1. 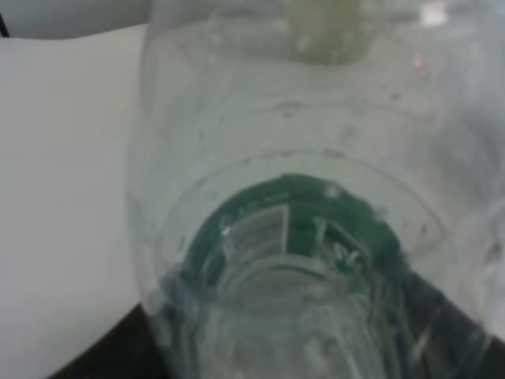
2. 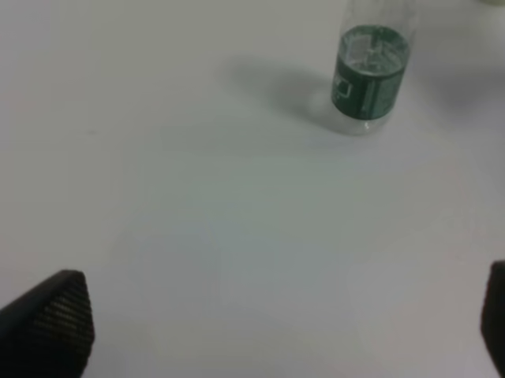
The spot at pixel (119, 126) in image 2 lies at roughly 42 centimetres from the camera.
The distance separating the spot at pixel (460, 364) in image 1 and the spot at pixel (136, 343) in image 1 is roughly 6 centimetres.
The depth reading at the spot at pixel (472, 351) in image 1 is 8 centimetres.
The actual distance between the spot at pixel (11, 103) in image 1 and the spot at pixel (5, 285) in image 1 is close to 11 centimetres.
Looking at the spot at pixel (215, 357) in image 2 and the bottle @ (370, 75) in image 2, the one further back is the bottle @ (370, 75) in image 2.
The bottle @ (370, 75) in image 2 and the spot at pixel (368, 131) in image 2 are 6 centimetres apart.
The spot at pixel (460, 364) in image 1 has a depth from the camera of 8 centimetres.
